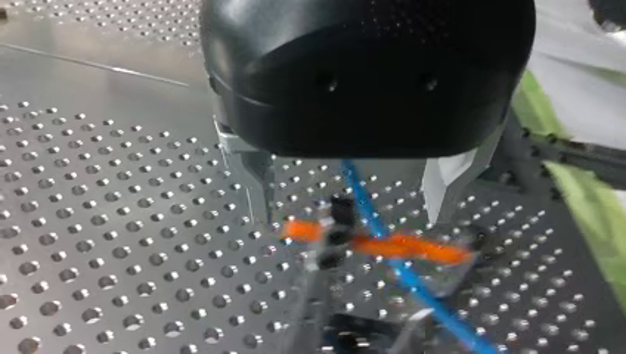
The real-world distance between the orange-tabbed fork clip at pixel (399, 245) and the spot at pixel (526, 93) is approximately 504 millimetres.
The spot at pixel (58, 294) appears at a camera distance of 227 millimetres.
Seen from the camera, the orange-tabbed fork clip at pixel (399, 245) lies at a depth of 81 millimetres.
In the real scene, the spot at pixel (139, 21) and the spot at pixel (58, 294) are separated by 311 millimetres, point to point.
From the viewpoint of this photo, the spot at pixel (595, 255) is 338 millimetres away.
